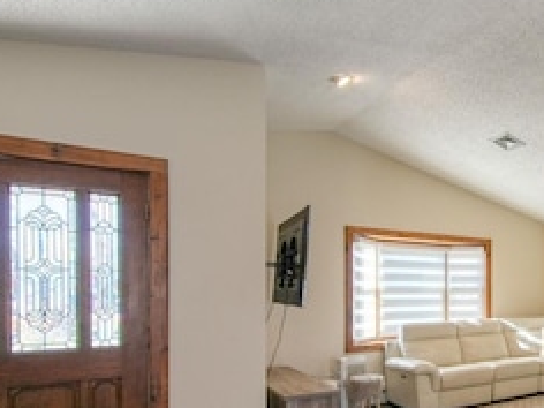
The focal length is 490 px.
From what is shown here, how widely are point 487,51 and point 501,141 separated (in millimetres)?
1388

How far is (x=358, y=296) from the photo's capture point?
5527mm

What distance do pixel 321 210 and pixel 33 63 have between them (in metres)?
2.86

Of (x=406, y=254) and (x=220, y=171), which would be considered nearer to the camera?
(x=220, y=171)

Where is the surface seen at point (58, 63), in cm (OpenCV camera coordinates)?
(-96, -65, 327)

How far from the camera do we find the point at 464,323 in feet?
17.6

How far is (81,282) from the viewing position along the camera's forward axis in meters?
3.14

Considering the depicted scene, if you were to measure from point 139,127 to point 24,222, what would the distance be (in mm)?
760

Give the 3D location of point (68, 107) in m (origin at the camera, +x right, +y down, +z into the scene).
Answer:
(-0.92, -0.43, 3.22)

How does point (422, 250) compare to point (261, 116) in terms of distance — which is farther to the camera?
point (422, 250)

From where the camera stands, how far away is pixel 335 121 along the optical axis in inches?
198

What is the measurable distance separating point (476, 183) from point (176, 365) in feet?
13.7

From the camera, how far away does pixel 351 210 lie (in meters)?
5.57

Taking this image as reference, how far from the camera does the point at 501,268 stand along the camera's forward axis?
20.1 feet

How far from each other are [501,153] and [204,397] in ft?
11.9

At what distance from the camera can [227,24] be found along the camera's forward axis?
3.06 meters

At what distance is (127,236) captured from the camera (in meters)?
3.25

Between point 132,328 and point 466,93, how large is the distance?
2.97 meters

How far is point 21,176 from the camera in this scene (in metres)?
3.15

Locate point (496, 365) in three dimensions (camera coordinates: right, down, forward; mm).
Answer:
(2442, 1741, 4754)

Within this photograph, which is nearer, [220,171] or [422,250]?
[220,171]
